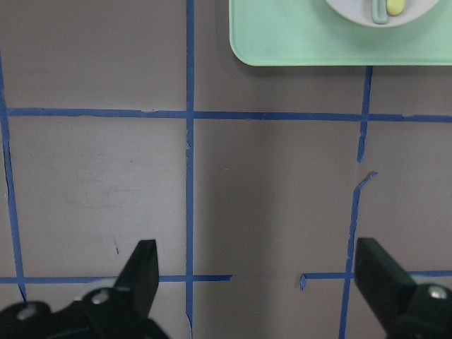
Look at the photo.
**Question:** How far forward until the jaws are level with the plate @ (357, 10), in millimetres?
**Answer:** 303 millimetres.

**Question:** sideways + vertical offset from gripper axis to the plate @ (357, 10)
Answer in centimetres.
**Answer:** Right: 14 centimetres and up: 18 centimetres.

